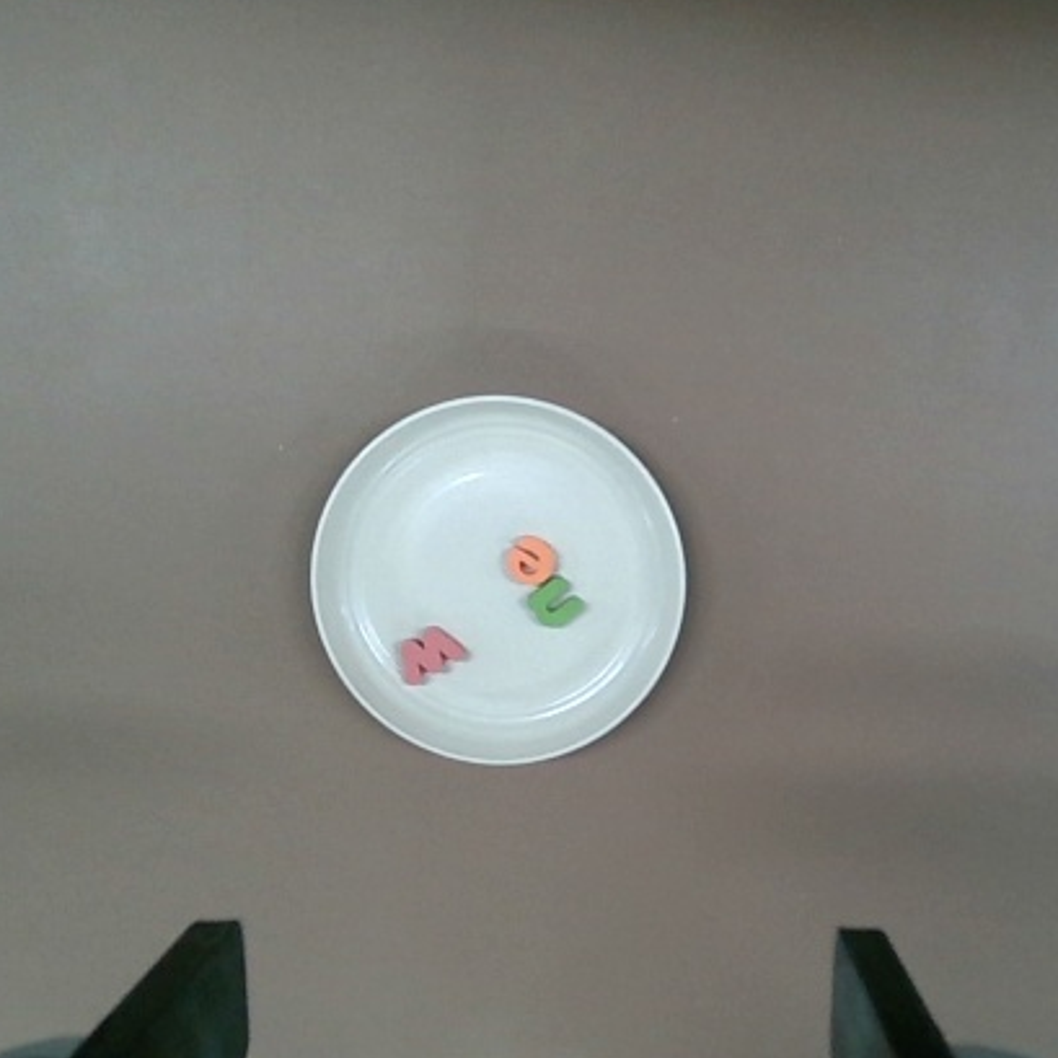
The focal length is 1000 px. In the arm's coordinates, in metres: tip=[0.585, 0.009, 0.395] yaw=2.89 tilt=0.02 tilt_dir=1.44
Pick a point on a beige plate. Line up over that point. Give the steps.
Beige plate: at (386, 516)
Where the gripper would land: (586, 599)
Offset right in the image ≈ -0.107 m
Offset up in the image ≈ 0.048 m
Image right, in the arm's axes = (cos(yaw), sin(yaw)) = (cos(2.89), sin(2.89)) = (-0.969, 0.249)
Image up, in the arm's axes = (-sin(yaw), cos(yaw)) = (-0.249, -0.969)
Move = offset right × image right + offset up × image up = -0.107 × (-0.969, 0.249) + 0.048 × (-0.249, -0.969) = (0.092, -0.073) m
New position = tip + move = (0.585, 0.009) + (0.092, -0.073) = (0.677, -0.064) m
Distance to move = √(0.092² + (-0.073)²) = 0.117 m
Lined up before moving (within 0.02 m)? 0.117 ≥ 0.02, so no
